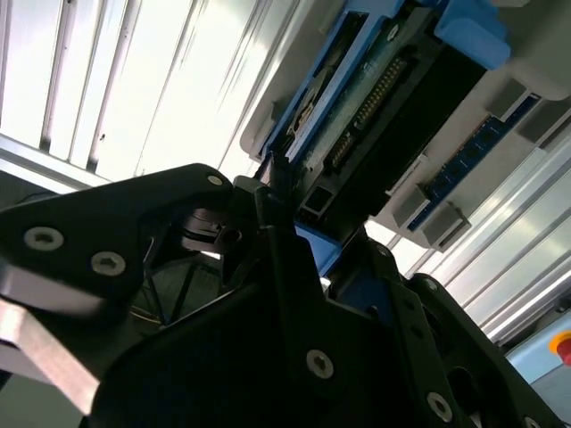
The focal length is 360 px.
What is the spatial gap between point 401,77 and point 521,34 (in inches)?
2.27

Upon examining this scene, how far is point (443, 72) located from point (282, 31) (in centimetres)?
18.3

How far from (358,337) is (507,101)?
9.69 inches

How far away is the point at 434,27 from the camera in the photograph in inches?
3.76

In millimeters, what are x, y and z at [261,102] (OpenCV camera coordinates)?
(-17, -84, 272)

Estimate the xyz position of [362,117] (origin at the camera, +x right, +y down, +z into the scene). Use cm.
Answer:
(2.5, -3.0, 11.1)

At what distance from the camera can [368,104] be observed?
109 mm

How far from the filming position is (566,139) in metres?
0.285

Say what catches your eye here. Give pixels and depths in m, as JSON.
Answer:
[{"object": "disk", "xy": [375, 99], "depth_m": 0.108}]

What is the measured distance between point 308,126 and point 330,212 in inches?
1.77

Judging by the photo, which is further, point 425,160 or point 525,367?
point 525,367

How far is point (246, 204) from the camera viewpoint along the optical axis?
0.112 m

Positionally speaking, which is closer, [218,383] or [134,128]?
[218,383]

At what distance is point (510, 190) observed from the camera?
31.1 centimetres

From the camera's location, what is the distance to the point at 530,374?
39.1 cm

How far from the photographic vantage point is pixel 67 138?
297mm

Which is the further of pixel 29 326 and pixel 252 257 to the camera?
pixel 252 257

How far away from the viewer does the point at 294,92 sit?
0.265 meters
